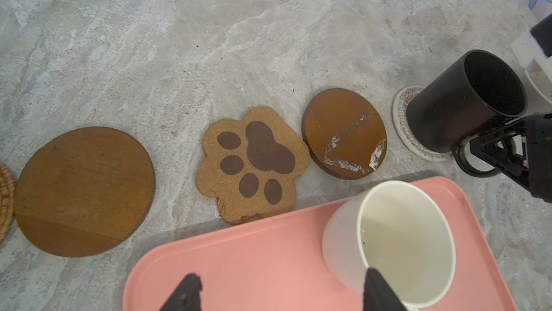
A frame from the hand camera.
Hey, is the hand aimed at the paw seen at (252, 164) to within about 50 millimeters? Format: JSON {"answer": false}
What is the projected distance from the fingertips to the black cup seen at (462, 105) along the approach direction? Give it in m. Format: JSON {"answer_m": 0.226}
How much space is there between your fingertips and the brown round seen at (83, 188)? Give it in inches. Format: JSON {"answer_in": 9.1}
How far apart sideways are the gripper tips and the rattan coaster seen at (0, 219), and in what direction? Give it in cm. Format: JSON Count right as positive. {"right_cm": -22.4}
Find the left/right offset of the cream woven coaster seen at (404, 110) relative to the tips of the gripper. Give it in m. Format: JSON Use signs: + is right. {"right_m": 0.163}
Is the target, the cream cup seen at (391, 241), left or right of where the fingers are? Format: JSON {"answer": "right"}
